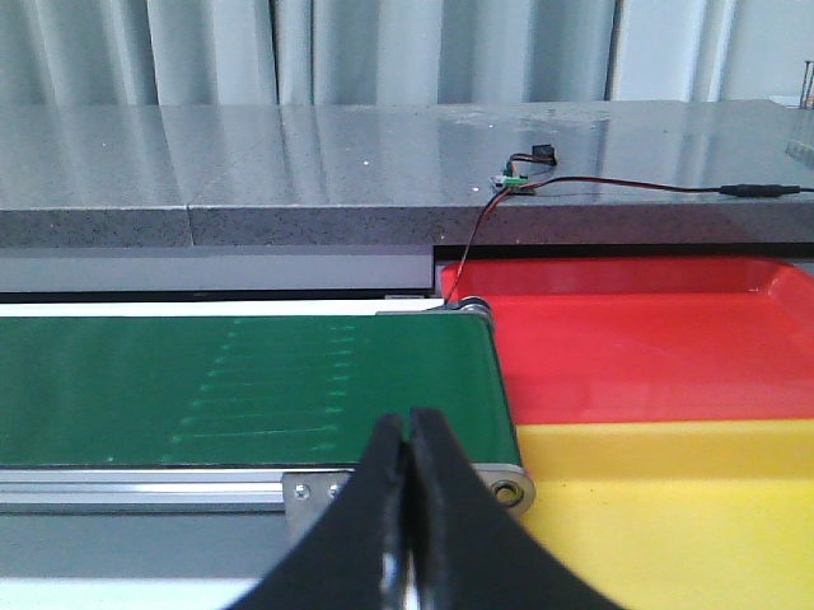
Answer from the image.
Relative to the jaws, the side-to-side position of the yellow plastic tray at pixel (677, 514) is 15 centimetres right.
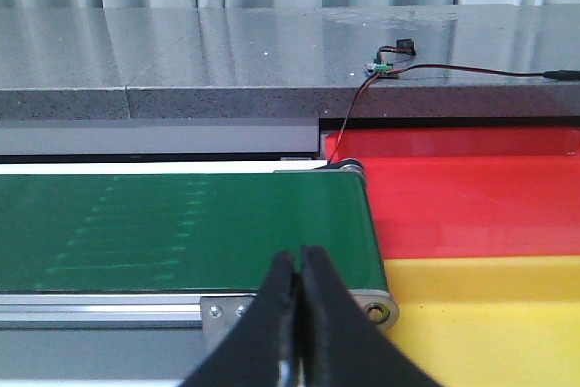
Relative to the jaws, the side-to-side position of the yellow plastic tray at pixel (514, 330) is 15 centimetres right.
